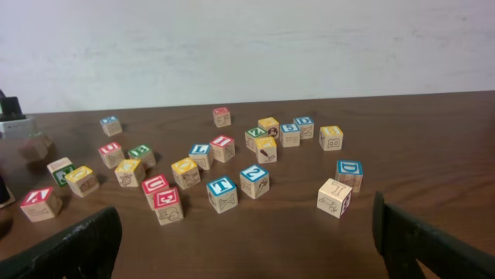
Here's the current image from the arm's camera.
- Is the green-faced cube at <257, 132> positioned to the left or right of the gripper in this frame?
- right
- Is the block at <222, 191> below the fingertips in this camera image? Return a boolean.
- false
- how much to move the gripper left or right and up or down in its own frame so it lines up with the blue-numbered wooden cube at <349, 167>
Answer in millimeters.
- right: 139 mm / down: 104 mm
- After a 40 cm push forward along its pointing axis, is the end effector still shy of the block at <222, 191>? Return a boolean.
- false
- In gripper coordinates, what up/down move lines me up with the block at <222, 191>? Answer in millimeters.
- down: 119 mm
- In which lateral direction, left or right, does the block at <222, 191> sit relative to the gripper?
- left
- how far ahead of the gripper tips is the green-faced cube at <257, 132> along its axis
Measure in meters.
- 0.323 m
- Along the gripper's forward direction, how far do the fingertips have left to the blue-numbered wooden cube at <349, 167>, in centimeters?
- 21.8 cm
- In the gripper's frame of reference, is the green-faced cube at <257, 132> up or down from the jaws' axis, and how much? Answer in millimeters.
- down: 99 mm
